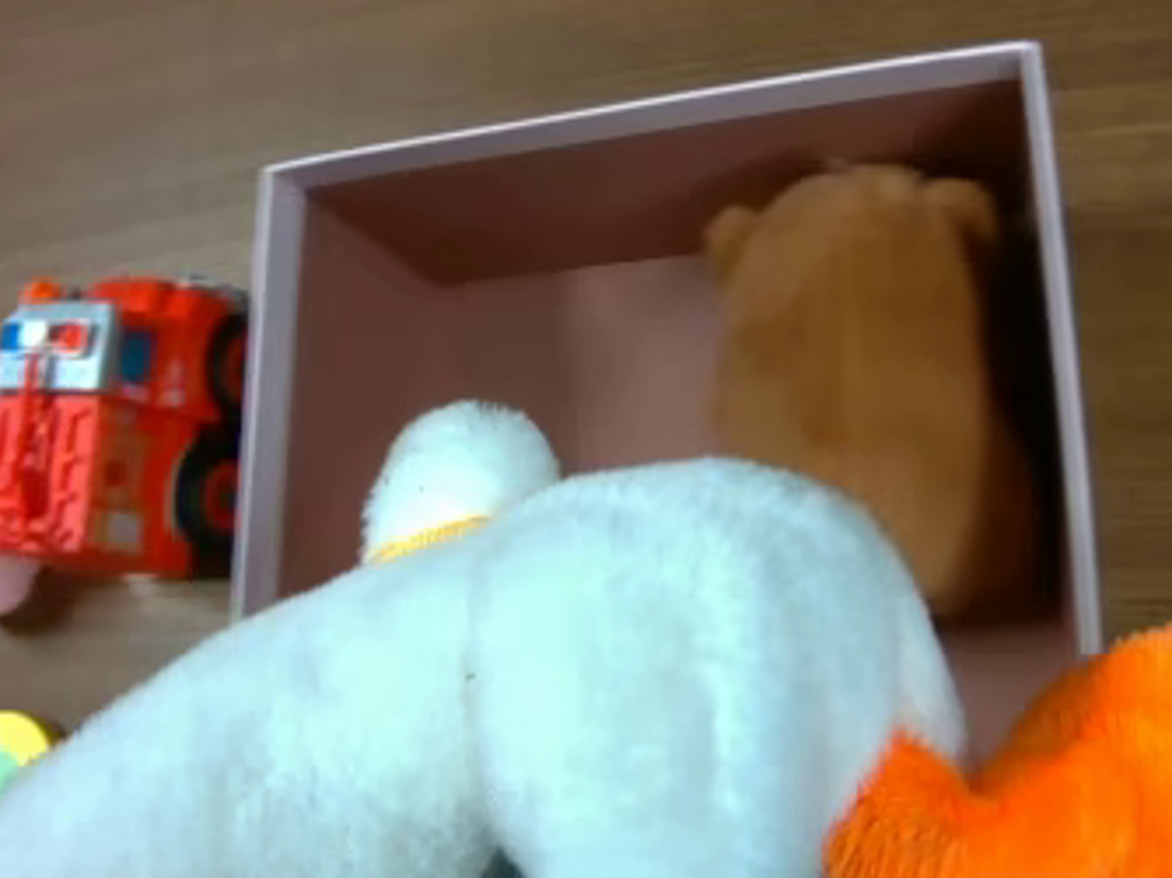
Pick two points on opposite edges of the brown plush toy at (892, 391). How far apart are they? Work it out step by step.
True size ≈ 6.6 cm
Edge pixels: (714, 416), (991, 378)
Size in pixels = √((991 - 714)² + (416 - 378)²) = 280 px
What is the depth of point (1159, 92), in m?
0.321
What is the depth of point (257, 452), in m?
0.278
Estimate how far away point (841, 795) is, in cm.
8.5
